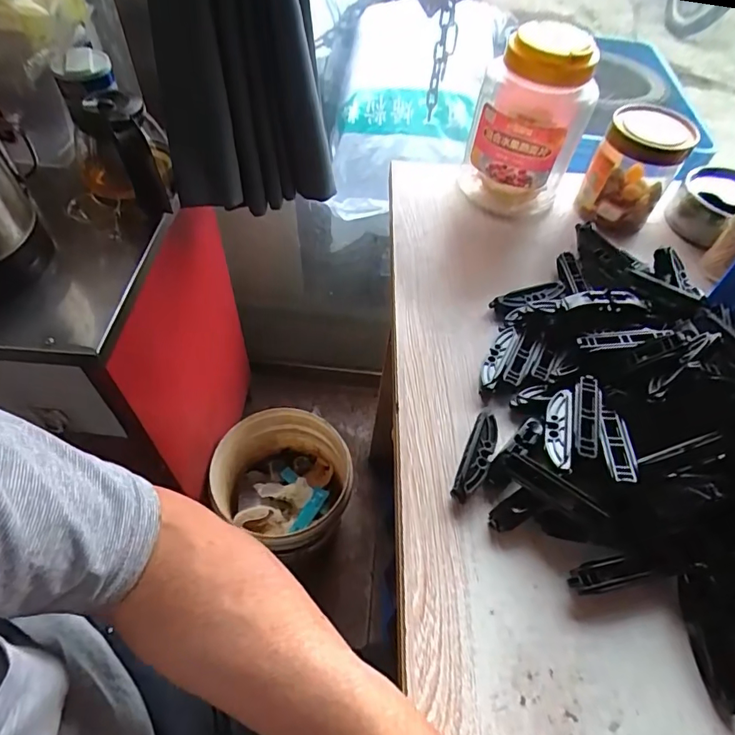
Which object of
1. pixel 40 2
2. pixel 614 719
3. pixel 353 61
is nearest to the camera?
pixel 614 719

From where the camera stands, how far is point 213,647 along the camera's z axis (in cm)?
26.9

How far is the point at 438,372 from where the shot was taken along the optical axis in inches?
16.90

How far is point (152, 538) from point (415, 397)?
8.76 inches

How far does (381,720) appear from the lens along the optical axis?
0.236m

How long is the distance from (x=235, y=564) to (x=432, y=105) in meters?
1.041

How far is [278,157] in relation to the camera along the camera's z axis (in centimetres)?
60.5

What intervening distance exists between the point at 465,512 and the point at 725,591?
0.171m

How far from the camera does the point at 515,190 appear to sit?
21.49 inches

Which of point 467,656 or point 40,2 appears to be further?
point 40,2

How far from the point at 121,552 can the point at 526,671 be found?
0.254m

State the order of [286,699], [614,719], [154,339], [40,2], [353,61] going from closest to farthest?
[286,699]
[614,719]
[40,2]
[154,339]
[353,61]

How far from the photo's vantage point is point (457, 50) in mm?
955

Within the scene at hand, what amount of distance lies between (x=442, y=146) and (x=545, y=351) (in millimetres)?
818

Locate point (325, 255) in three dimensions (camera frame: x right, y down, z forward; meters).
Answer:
(-0.099, -0.268, 1.161)

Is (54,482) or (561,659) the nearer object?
(54,482)

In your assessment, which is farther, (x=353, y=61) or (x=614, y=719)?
(x=353, y=61)

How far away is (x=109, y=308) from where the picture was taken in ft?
2.129

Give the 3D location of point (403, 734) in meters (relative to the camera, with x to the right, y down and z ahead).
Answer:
(0.017, 0.174, 0.230)

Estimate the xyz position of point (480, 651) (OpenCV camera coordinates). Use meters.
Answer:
(0.071, 0.178, 0.305)

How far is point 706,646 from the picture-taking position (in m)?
0.302

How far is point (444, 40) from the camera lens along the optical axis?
35.77 inches

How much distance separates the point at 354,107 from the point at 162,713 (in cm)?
116.5
